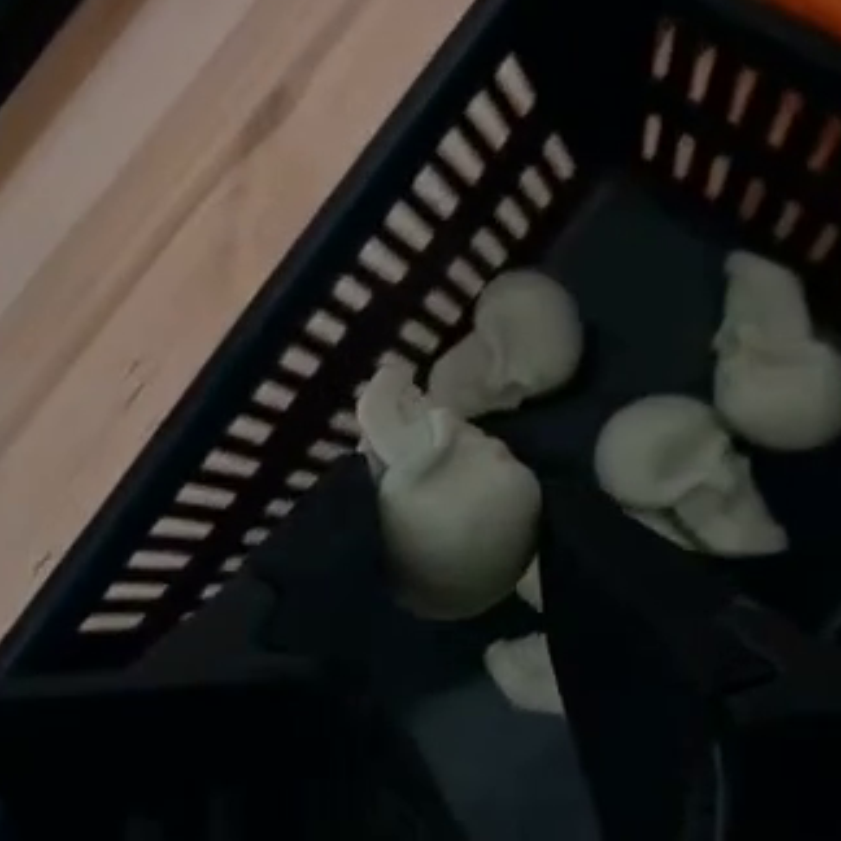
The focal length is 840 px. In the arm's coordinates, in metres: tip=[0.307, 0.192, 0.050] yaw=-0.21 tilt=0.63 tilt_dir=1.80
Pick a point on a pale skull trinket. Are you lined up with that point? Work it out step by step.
Pale skull trinket: at (419, 458)
Where the gripper would land, going straight down: (497, 527)
Error right in the image ≈ -0.008 m
Error up in the image ≈ 0.009 m
Image right, in the arm's axes = (cos(yaw), sin(yaw)) = (cos(-0.21), sin(-0.21)) = (0.978, -0.208)
Image up, in the arm's axes = (-sin(yaw), cos(yaw)) = (0.208, 0.978)
Move = error right × image right + error up × image up = -0.008 × (0.978, -0.208) + 0.009 × (0.208, 0.978) = (-0.006, 0.010) m
Target = tip + move = (0.307, 0.192) + (-0.006, 0.010) = (0.301, 0.202) m
Distance to move = √((-0.006)² + 0.010²) = 0.012 m
Lined up (within 0.02 m)? 0.012 < 0.02, so yes
